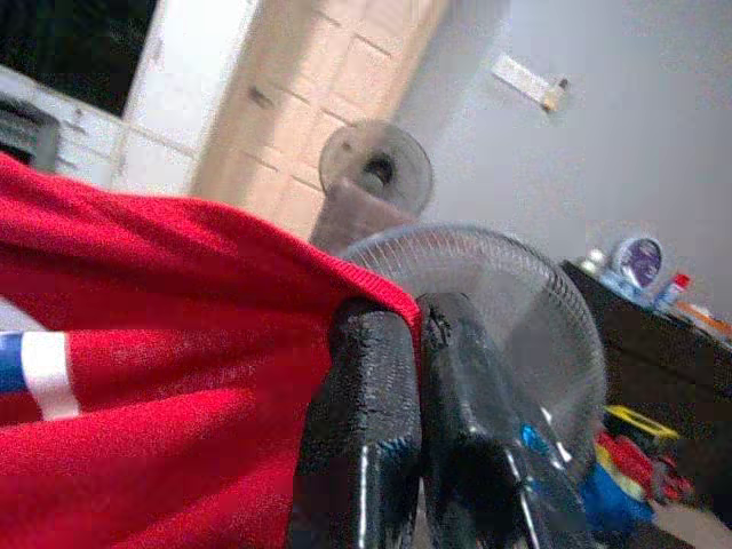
distance camera the red shirt located at (138,379)
Give it in inches. No need to be exact. Tell me briefly.
=> 4 inches or so.
